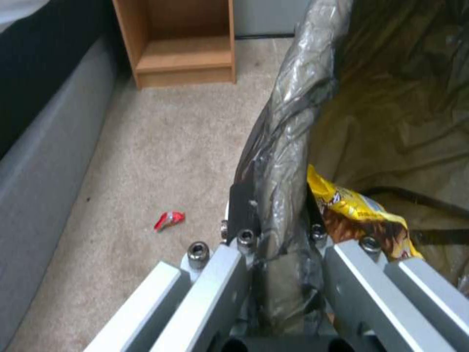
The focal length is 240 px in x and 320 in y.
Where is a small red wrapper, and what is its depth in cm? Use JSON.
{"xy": [169, 220], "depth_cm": 60.4}
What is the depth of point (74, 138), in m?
0.642
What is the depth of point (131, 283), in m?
0.527
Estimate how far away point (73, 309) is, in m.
0.495
